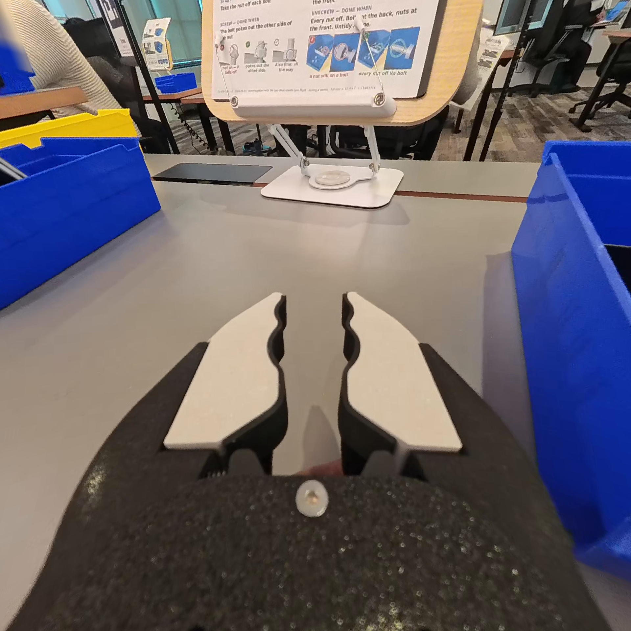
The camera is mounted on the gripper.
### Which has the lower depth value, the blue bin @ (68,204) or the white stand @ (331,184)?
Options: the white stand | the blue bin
the blue bin

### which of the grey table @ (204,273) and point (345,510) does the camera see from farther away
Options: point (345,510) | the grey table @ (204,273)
the grey table @ (204,273)

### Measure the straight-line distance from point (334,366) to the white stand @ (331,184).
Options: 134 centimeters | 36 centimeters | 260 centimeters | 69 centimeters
36 centimeters

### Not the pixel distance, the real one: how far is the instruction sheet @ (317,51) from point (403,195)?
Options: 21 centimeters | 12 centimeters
21 centimeters

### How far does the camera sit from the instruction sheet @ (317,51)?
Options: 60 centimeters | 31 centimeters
31 centimeters

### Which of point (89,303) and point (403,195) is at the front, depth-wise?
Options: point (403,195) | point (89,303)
point (89,303)

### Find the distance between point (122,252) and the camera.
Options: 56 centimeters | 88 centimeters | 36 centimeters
36 centimeters

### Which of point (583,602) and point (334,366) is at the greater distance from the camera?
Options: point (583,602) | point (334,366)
point (334,366)

